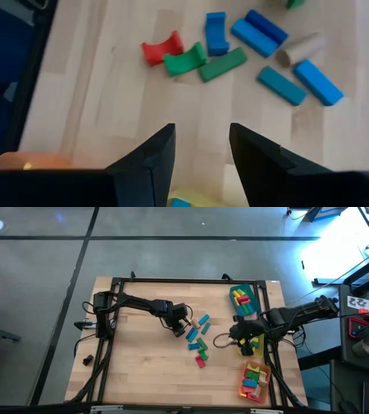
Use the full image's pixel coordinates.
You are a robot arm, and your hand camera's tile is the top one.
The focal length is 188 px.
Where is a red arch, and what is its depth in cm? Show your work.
Position in the image: (162, 48)
Edge pixels: (144, 56), (181, 41)
Size in the image = sqrt((181 - 144)**2 + (56 - 41)**2) = 40 px
Real size ~ 6.1 cm
Distance = focal length * real size / size in the image = 188 * 6.1 / 40 = 28.7 cm
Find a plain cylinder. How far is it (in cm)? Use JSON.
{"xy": [302, 47], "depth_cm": 27.6}
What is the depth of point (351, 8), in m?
0.309
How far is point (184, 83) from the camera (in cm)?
30.2
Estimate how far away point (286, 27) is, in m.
0.310
